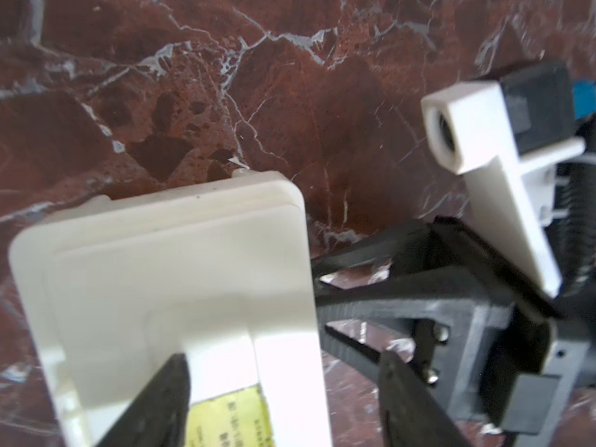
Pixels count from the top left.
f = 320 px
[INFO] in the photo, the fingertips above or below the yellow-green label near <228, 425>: above
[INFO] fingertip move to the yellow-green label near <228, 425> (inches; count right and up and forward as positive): [-1, -1, +0]
